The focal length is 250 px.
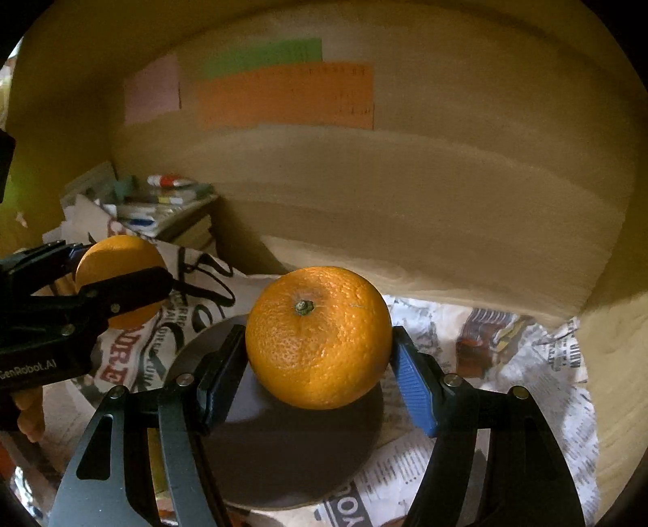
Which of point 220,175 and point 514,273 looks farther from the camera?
point 220,175

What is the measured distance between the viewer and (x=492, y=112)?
0.140 m

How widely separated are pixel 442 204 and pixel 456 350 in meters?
0.162

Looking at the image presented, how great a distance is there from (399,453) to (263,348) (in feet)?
0.538

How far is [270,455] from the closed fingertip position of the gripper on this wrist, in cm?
12.0

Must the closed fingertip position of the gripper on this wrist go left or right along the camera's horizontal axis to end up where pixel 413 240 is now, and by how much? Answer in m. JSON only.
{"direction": "right", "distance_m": 0.096}

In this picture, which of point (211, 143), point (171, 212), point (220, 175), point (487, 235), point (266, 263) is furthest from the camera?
point (266, 263)

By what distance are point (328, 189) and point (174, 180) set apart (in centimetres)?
20.9

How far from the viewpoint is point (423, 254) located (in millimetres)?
245

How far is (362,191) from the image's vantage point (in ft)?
0.760

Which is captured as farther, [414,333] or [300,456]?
[414,333]

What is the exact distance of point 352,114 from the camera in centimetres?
19.1

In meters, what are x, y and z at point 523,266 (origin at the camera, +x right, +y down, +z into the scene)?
(0.222, -0.002, 0.201)

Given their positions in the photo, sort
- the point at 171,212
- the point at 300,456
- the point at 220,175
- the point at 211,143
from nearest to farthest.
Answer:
1. the point at 300,456
2. the point at 171,212
3. the point at 211,143
4. the point at 220,175

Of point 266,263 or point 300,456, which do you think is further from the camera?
point 266,263

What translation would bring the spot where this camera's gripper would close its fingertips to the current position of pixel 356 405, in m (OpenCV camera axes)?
(0.031, 0.078, 0.057)

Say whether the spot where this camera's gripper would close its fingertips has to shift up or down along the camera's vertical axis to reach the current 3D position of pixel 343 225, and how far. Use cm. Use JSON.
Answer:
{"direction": "up", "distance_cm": 8.1}

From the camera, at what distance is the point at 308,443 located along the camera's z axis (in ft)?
0.537

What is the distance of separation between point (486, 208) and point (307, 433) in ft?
0.830

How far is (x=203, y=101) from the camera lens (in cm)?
22.1

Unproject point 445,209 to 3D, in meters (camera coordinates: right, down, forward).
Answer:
(0.120, -0.055, 0.210)

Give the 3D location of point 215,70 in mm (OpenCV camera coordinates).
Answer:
(-112, -217, 193)

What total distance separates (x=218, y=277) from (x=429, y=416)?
0.834 ft

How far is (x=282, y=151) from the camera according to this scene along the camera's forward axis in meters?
0.234

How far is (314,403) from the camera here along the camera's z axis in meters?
0.085

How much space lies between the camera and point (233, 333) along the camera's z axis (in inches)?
4.10

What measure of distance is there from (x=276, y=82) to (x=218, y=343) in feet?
0.867
